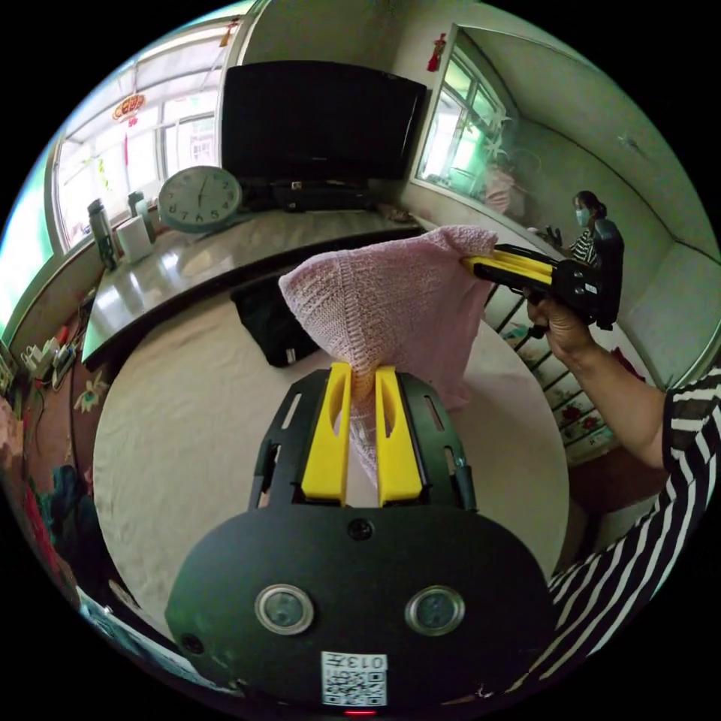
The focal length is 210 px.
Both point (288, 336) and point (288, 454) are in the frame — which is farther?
point (288, 336)

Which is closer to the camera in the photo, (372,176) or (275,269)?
(275,269)

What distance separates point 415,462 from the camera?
0.07 meters

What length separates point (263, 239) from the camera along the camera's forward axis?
57.9 centimetres

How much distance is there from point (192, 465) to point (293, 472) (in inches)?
13.69

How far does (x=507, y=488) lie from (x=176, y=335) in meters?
0.81

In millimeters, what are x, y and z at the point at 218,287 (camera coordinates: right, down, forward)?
(-398, -210, 469)

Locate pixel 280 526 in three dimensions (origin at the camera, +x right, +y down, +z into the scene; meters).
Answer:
(-0.022, 0.043, 0.044)

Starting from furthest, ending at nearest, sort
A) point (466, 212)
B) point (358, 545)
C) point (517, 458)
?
point (466, 212) > point (517, 458) > point (358, 545)

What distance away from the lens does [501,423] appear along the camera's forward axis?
1.382ft

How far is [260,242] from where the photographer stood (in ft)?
1.85

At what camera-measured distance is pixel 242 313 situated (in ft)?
1.41

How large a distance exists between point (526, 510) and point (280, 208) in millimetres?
1341

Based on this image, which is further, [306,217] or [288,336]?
[306,217]

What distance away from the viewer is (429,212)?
3.211ft

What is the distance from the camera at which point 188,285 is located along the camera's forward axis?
1.337 feet

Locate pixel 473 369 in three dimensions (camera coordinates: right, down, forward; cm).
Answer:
(27.6, 1.3, 49.7)

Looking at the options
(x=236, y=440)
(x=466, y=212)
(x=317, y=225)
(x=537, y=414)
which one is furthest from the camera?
(x=466, y=212)

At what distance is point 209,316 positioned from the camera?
0.43 meters

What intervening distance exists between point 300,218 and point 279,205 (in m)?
0.15

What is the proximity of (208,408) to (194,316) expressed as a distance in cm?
26.5

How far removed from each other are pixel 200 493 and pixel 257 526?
0.34 m

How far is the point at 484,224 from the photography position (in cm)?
87.2
